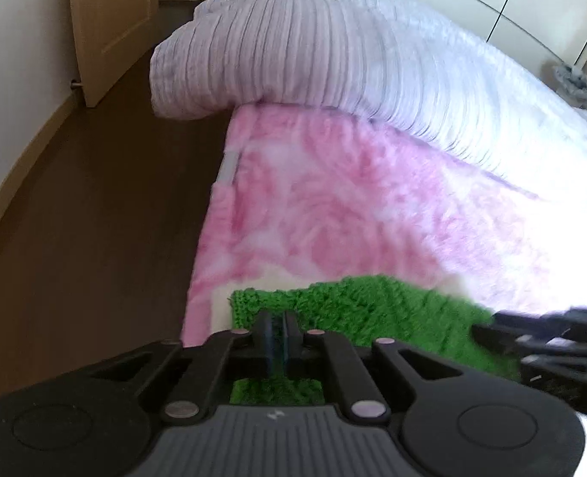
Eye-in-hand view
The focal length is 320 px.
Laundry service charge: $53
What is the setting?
It looks like a bedroom, with a bed beside a brown floor.
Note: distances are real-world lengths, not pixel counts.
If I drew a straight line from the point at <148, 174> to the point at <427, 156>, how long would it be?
Roughly 33.1 inches.
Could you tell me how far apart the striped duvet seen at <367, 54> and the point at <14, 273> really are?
The distance is about 38.8 inches.
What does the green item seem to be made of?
Fluffy fabric, like terry cloth
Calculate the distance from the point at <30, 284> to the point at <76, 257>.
It comes to 6.5 inches.
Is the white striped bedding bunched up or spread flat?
Bunched up
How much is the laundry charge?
$53
